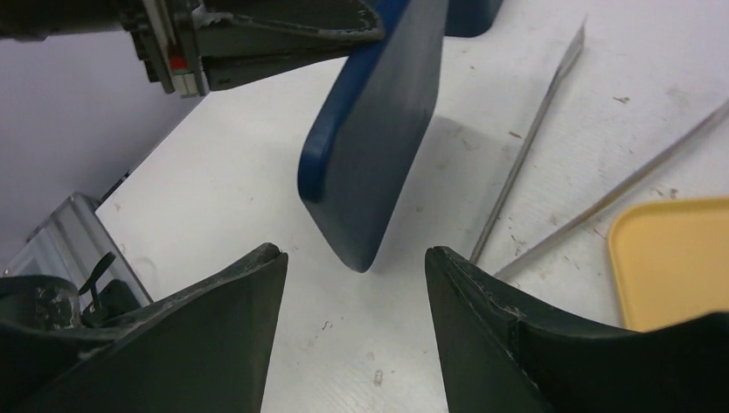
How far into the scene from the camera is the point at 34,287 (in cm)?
27.7

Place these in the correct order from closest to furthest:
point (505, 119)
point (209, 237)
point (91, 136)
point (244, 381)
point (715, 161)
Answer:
point (244, 381)
point (715, 161)
point (505, 119)
point (209, 237)
point (91, 136)

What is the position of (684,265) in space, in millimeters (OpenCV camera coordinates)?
(217, 40, 256)

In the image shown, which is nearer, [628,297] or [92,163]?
[628,297]

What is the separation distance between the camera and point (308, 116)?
44.3cm

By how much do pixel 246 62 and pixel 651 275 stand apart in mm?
288

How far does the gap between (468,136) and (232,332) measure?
0.314 m

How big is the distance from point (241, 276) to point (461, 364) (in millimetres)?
64

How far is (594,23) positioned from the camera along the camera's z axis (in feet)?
1.217

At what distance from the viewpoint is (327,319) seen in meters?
0.325

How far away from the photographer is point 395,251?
332 mm

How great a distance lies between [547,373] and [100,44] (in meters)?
0.574

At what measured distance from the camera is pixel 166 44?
136 millimetres

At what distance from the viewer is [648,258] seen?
0.264m

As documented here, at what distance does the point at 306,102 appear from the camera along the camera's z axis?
0.456 m

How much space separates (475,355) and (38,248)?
62.2cm

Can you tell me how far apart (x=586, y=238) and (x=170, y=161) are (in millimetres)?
479

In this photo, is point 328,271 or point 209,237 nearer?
point 328,271

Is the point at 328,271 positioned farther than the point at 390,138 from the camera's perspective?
Yes

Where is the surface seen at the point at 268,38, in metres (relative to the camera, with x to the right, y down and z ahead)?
(-0.037, -0.065, 0.145)

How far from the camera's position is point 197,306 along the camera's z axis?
0.082 meters

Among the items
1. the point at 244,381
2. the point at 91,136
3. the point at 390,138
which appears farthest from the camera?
the point at 91,136

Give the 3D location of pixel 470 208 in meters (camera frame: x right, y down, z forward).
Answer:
(0.091, 0.002, 0.327)
